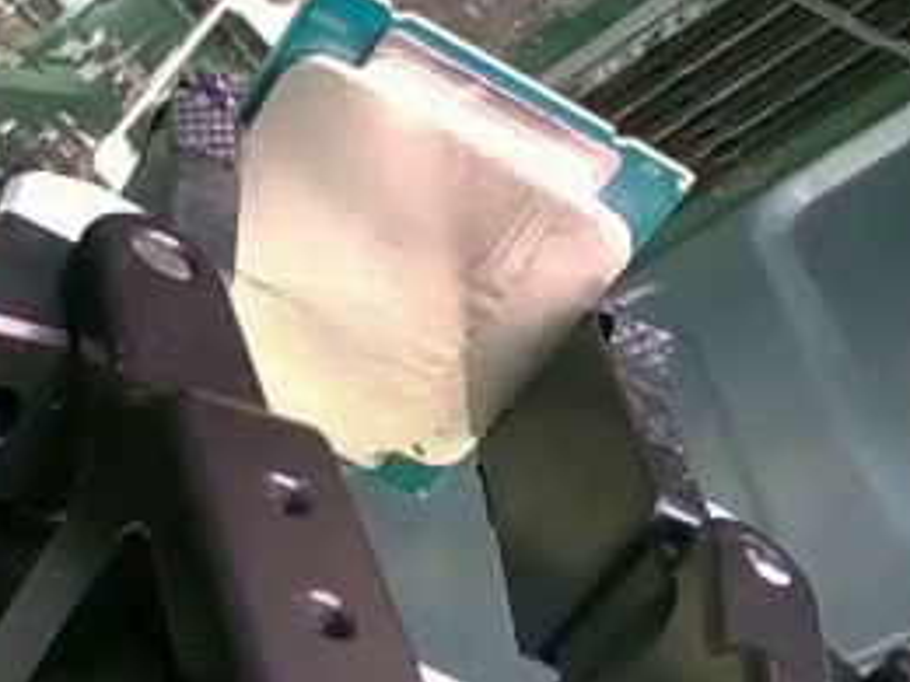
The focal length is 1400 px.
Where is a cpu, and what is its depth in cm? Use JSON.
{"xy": [418, 260], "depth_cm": 14.6}
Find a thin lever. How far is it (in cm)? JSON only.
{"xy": [813, 1], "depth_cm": 30.2}
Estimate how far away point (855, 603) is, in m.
0.234
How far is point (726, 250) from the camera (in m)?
0.327
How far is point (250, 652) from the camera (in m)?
0.073
